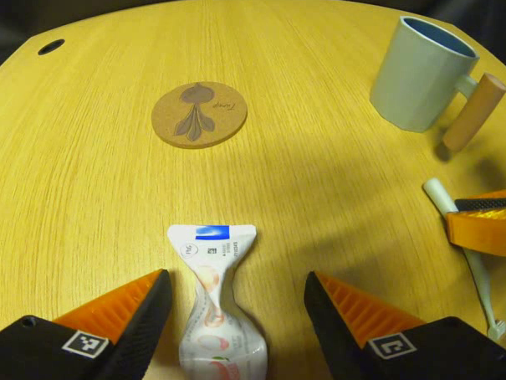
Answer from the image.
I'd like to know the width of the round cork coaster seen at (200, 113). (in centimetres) 8.2
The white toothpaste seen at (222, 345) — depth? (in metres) 0.107
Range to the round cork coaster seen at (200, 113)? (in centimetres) 21.8
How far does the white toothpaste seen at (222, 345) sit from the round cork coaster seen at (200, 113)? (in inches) 7.5
